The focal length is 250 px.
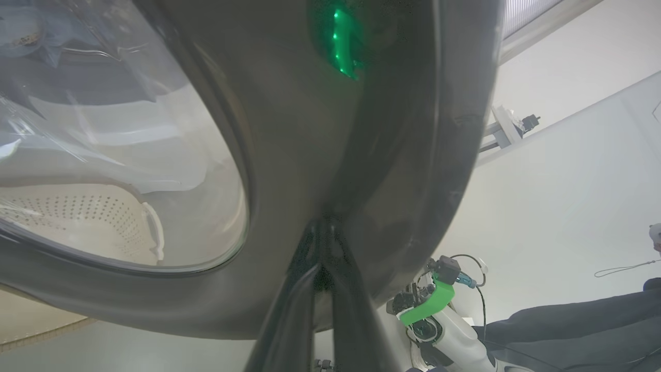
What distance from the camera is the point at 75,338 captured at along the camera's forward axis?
412 millimetres

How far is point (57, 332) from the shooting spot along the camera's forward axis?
1.310ft

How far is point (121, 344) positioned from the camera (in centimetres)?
44.8

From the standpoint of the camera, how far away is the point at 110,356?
1.412 ft

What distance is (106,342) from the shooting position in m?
0.437

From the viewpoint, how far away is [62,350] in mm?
394
